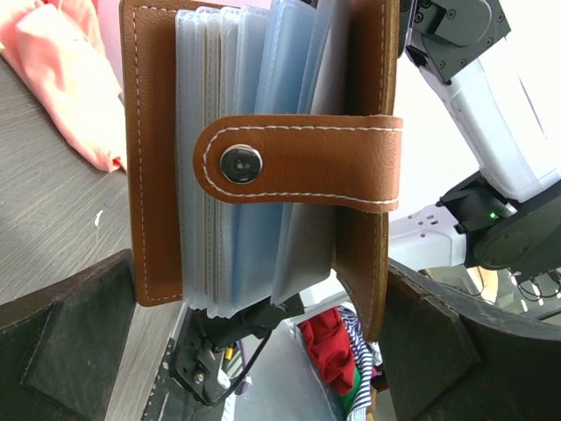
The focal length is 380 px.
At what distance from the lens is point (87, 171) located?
0.439 meters

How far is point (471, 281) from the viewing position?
35.01 inches

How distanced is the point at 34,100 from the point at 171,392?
1.168ft

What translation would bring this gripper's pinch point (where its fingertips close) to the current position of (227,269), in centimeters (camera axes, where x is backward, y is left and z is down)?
(3.5, 0.4, -0.1)

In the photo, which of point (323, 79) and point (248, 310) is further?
point (248, 310)

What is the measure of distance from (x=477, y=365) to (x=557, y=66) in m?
0.785

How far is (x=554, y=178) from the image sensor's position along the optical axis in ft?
1.288

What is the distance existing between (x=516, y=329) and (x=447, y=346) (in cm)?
2.0

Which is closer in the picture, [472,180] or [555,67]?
[472,180]

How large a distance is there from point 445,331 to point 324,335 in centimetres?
78.8

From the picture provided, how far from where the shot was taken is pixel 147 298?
0.116 meters

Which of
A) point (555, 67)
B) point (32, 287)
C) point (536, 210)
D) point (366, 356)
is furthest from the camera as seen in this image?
point (366, 356)

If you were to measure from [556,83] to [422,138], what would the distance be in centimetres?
23.5

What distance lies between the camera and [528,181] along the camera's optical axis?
0.390m

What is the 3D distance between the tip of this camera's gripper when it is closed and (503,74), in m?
0.294

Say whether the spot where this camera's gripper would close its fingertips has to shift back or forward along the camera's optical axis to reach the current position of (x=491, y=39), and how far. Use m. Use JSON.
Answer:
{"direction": "forward", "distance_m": 0.147}

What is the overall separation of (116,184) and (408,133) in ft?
1.699

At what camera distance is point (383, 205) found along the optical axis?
9.2 cm

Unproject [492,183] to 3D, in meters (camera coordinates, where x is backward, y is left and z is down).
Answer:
(-0.412, -0.223, -0.028)

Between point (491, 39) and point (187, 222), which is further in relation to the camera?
point (491, 39)

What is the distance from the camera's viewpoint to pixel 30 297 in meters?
0.091

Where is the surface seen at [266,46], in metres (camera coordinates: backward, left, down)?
(-0.097, 0.004, -0.042)

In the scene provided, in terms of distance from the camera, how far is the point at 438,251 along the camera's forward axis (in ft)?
1.389

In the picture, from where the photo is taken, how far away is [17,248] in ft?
0.977

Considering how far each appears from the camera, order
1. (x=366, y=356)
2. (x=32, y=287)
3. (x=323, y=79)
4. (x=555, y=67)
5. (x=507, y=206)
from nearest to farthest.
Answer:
1. (x=323, y=79)
2. (x=32, y=287)
3. (x=507, y=206)
4. (x=555, y=67)
5. (x=366, y=356)

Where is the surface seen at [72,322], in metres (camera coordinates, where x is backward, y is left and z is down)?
(-0.092, 0.053, 0.028)

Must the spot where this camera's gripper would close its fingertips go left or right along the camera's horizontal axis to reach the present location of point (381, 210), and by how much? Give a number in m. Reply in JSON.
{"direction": "right", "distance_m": 0.036}
